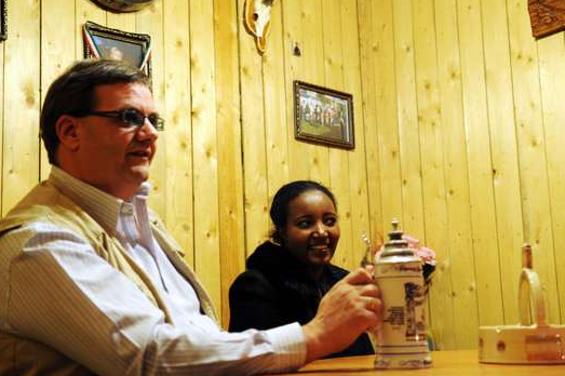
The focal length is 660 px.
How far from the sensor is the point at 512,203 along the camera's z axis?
3.49 meters

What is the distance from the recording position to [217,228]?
10.6 ft

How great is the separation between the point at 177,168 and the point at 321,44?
1.38 m

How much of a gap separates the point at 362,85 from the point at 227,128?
1209mm

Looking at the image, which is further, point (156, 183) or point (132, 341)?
point (156, 183)

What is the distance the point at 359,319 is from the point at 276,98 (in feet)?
8.19

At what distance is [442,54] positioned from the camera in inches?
153

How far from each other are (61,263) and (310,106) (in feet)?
8.75

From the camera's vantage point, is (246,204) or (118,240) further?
(246,204)

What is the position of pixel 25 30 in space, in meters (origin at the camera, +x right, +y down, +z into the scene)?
(-1.02, -0.63, 2.66)

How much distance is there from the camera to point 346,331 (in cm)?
133

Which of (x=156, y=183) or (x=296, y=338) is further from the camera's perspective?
(x=156, y=183)

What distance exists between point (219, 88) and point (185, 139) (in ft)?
1.23

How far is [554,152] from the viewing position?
3.32 metres

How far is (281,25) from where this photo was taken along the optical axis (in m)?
3.78

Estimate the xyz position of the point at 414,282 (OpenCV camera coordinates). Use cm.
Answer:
(26, 18, 128)

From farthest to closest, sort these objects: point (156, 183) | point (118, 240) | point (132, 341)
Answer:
1. point (156, 183)
2. point (118, 240)
3. point (132, 341)

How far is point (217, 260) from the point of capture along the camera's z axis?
3.21 metres

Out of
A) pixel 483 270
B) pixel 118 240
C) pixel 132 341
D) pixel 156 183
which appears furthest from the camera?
pixel 483 270

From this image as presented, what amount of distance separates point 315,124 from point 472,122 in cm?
88

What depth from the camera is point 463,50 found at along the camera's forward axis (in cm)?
379

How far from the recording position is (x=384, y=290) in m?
1.31

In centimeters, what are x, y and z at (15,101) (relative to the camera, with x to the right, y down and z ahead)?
(-104, -34, 260)
